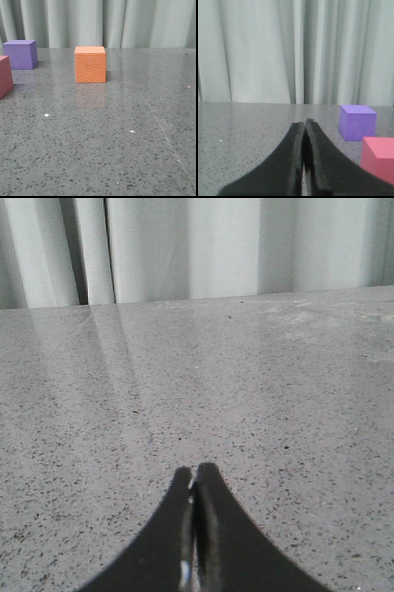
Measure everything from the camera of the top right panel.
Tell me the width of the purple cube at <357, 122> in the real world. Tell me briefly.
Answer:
Maybe 8.0 cm.
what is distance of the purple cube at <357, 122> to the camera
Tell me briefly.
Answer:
About 40.8 cm.
